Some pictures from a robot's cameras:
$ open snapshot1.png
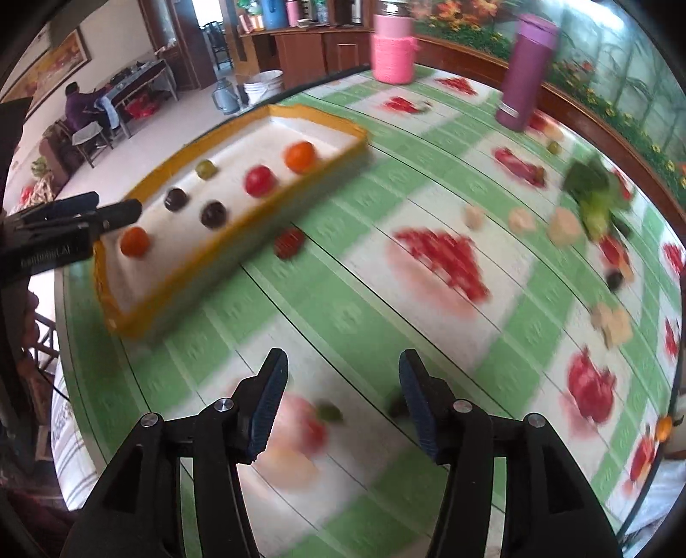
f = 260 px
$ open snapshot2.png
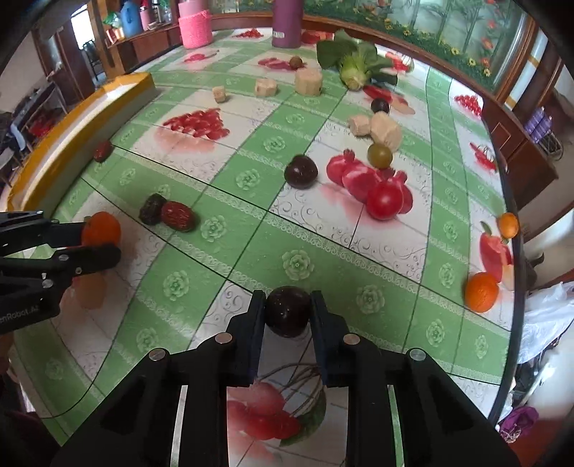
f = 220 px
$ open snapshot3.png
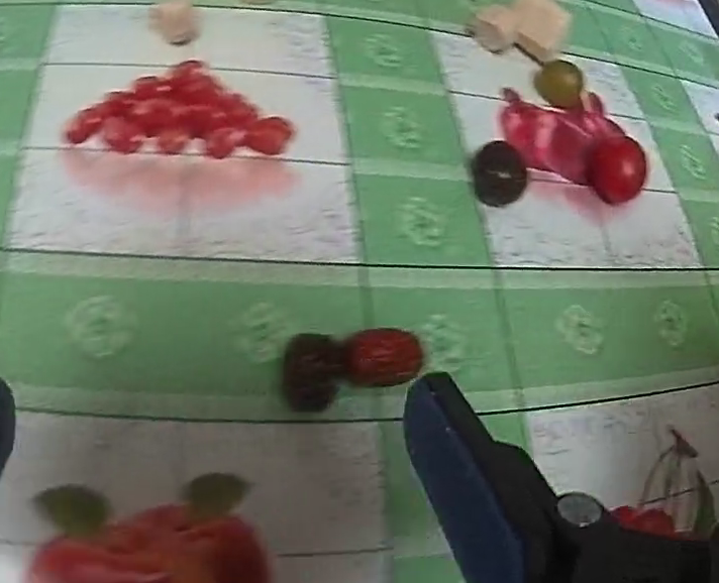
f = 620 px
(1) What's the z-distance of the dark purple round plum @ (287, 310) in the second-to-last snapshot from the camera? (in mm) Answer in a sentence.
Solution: The estimated depth of the dark purple round plum @ (287, 310) in the second-to-last snapshot from the camera is 106 mm.
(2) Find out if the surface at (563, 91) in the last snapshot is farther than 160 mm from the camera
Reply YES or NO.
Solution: YES
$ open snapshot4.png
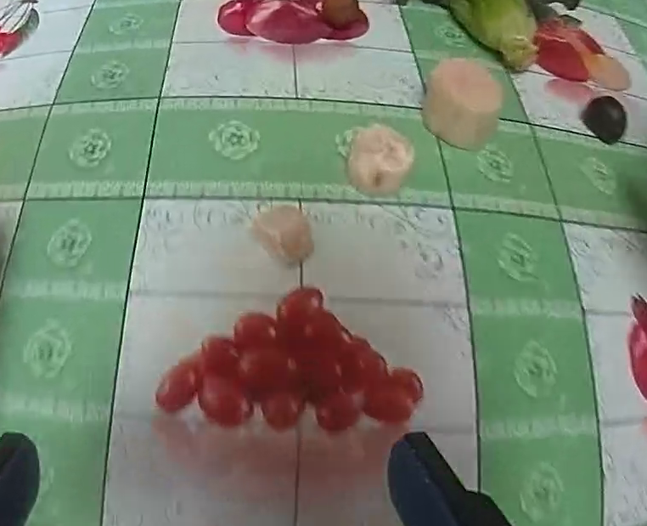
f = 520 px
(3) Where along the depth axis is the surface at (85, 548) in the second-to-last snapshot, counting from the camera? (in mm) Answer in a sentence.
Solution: From where the picture was taken, the surface at (85, 548) in the second-to-last snapshot is about 168 mm away.
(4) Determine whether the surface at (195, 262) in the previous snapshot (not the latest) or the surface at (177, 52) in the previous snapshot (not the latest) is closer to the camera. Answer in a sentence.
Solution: Of the surface at (195, 262) in the previous snapshot (not the latest) and the surface at (177, 52) in the previous snapshot (not the latest), the one in front from the camera's view is the surface at (195, 262) in the previous snapshot (not the latest).
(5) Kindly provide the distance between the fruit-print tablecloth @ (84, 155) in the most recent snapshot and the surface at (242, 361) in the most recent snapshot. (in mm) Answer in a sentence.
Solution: The fruit-print tablecloth @ (84, 155) in the most recent snapshot and the surface at (242, 361) in the most recent snapshot sit about 125 mm from each other.
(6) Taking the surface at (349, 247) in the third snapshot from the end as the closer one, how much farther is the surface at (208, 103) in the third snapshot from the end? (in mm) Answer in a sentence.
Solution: The extra depth of the surface at (208, 103) in the third snapshot from the end over the surface at (349, 247) in the third snapshot from the end is 70 mm.
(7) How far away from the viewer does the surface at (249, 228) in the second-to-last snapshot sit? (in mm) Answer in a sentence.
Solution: The estimated depth of the surface at (249, 228) in the second-to-last snapshot from the camera is 231 mm.
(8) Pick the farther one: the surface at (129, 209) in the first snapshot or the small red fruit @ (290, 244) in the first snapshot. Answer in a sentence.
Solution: Seen from the camera, of the surface at (129, 209) in the first snapshot and the small red fruit @ (290, 244) in the first snapshot the further one is the small red fruit @ (290, 244) in the first snapshot.
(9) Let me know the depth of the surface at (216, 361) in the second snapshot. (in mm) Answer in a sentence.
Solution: The surface at (216, 361) in the second snapshot lies at roughly 65 mm from the camera.
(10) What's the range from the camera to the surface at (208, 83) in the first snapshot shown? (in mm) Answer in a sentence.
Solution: From where the picture was taken, the surface at (208, 83) in the first snapshot shown is about 2461 mm away.
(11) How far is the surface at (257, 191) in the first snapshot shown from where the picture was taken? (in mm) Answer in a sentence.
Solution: Looking through the camera, the surface at (257, 191) in the first snapshot shown is about 238 mm away.
